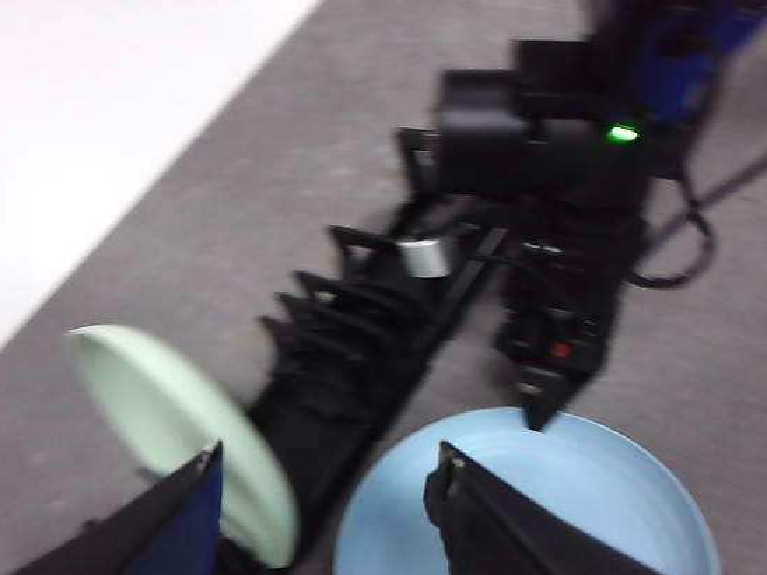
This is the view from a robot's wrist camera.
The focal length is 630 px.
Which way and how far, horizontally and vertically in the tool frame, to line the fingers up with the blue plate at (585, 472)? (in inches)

6.0 in to the right, 5.4 in down.

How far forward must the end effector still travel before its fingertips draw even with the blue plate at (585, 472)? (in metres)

0.215 m.

